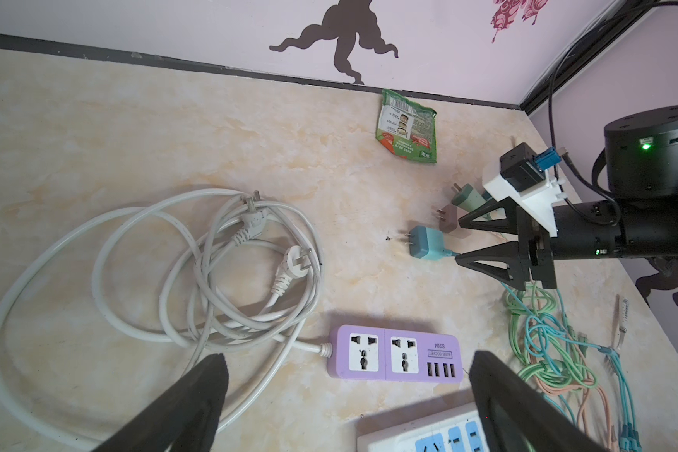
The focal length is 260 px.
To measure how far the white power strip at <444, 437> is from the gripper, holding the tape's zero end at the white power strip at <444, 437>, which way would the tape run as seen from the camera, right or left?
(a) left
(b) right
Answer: a
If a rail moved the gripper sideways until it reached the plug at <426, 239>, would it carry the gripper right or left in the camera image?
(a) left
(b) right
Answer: b
